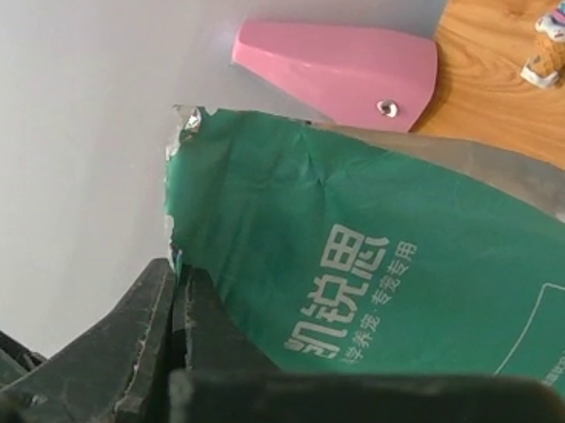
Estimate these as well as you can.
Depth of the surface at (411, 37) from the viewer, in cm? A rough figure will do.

The surface at (411, 37) sits about 69cm away.

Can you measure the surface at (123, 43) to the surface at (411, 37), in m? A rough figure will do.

Around 0.30m.

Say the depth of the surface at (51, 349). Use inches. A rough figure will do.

Estimated at 31in.

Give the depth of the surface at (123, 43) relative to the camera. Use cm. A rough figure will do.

About 67cm from the camera.

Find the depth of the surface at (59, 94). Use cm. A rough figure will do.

It's 67cm away.

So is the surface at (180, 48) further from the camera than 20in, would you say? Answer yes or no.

Yes.

